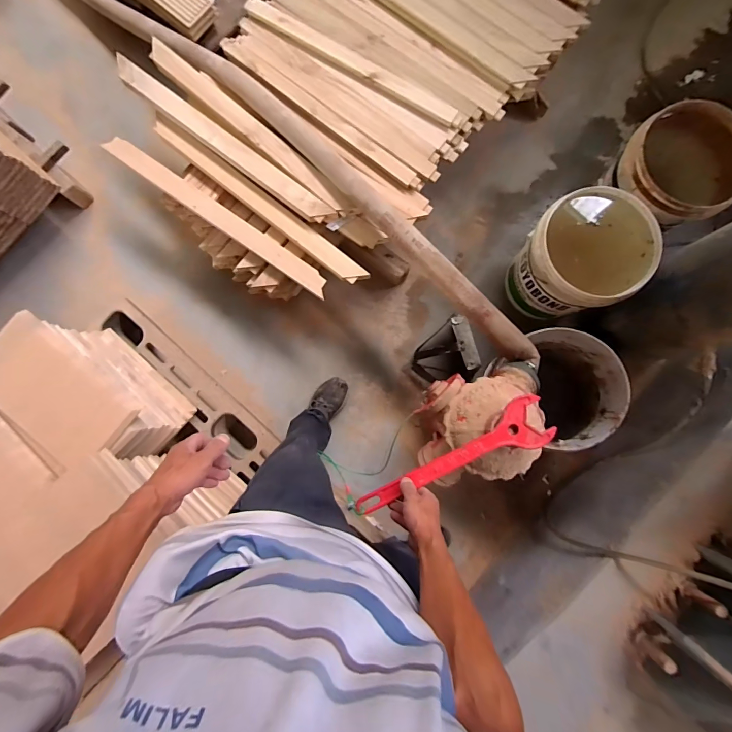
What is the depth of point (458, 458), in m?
0.665
